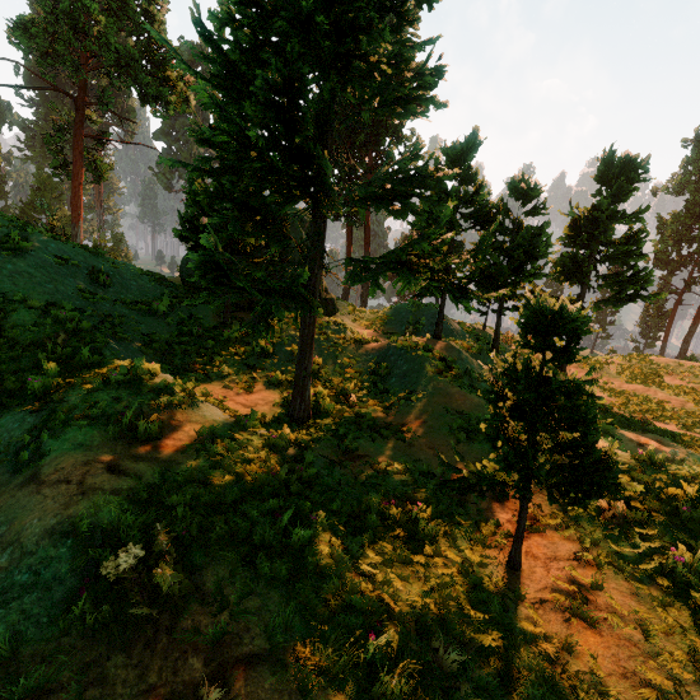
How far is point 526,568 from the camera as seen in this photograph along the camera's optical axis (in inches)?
212

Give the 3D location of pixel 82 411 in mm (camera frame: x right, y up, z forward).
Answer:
(-4087, -945, 6285)

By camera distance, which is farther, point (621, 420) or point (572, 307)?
point (621, 420)

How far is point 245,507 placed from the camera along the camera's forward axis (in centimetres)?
520

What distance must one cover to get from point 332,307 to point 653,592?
14.2m

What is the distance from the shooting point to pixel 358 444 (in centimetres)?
867

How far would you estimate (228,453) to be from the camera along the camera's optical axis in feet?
20.3

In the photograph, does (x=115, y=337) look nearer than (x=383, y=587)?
No

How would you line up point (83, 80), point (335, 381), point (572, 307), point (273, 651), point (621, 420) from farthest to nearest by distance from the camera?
point (83, 80), point (621, 420), point (335, 381), point (572, 307), point (273, 651)

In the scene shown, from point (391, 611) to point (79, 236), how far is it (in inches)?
1362

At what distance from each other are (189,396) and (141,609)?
4141 mm

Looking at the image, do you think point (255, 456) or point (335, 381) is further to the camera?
point (335, 381)

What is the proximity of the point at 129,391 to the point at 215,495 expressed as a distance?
2.86 meters

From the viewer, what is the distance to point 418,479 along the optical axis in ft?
24.6

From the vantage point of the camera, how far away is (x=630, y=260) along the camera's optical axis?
2120 cm

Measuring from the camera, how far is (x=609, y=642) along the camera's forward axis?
4332 millimetres

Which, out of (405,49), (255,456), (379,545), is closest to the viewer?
(379,545)

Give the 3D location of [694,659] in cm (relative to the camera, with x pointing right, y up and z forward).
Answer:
(343, -308, 397)

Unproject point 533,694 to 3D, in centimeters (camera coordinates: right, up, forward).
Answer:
(171, -320, 374)

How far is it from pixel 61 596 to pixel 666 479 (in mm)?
8325

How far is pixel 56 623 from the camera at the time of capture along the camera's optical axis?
3.71 metres

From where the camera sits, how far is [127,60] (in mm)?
28340

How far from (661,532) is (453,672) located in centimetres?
395
